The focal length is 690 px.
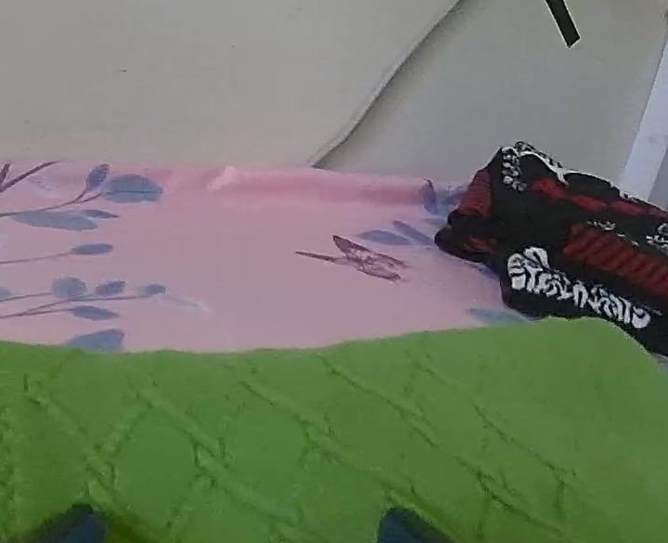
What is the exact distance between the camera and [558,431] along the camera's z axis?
0.601ft

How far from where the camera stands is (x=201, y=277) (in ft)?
1.156

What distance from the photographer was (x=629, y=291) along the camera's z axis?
40.1 centimetres

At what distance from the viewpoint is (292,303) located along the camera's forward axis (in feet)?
1.147

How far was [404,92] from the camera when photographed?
54.2 cm

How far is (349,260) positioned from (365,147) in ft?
0.493

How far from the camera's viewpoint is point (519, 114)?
0.615 meters

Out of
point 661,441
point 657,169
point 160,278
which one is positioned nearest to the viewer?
point 661,441

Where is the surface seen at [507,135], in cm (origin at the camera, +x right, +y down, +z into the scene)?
(16.1, -12.7, 61.9)

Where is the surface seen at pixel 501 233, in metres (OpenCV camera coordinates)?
(0.115, -0.028, 0.464)

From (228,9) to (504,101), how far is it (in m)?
0.273

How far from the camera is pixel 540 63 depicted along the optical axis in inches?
23.64

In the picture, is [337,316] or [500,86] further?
[500,86]

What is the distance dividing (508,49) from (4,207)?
43.0cm

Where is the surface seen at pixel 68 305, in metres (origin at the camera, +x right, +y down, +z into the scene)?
(-0.117, 0.014, 0.289)

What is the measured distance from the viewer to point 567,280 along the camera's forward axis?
406mm

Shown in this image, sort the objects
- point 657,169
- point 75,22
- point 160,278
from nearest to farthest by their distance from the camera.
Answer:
point 160,278
point 75,22
point 657,169

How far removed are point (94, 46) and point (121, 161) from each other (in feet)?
0.277

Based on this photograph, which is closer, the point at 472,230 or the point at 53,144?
the point at 53,144

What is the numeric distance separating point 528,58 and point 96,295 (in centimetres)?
45.5

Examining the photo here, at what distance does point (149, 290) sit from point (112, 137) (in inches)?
6.64

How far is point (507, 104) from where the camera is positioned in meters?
0.601

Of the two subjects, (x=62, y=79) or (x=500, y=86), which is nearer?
(x=62, y=79)
